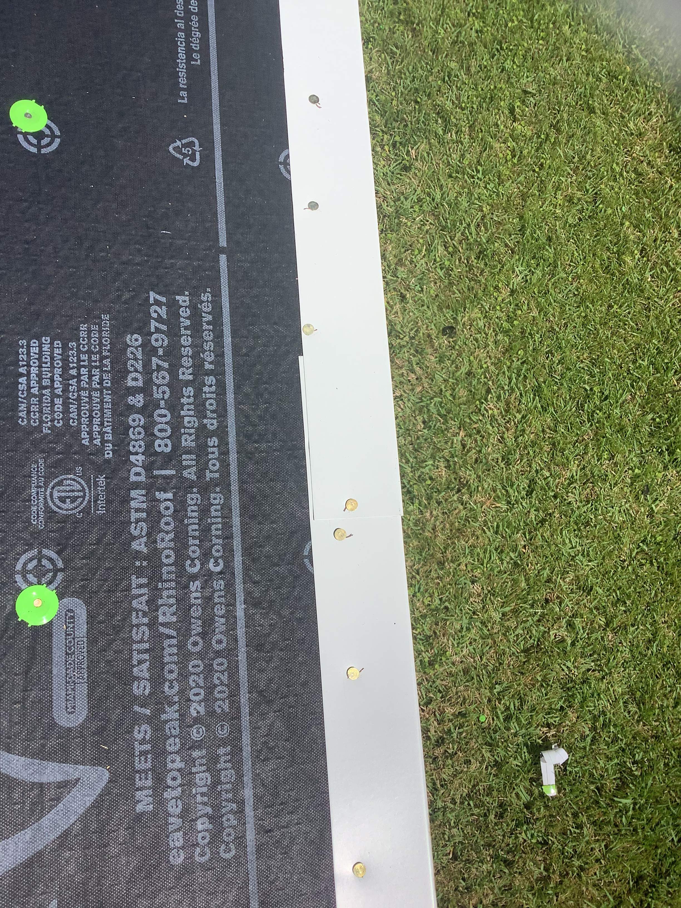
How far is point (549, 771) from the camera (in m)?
3.097
